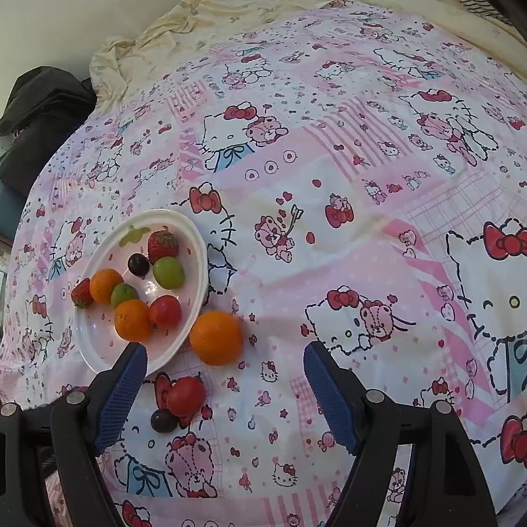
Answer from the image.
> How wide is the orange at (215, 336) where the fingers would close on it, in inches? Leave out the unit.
1.6
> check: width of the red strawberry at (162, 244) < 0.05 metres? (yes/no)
yes
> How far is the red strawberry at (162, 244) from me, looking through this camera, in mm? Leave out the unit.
260
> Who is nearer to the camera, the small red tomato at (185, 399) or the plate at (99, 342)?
small red tomato
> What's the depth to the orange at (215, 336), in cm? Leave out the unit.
18.7
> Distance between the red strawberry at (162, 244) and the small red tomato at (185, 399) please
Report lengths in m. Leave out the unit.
0.153
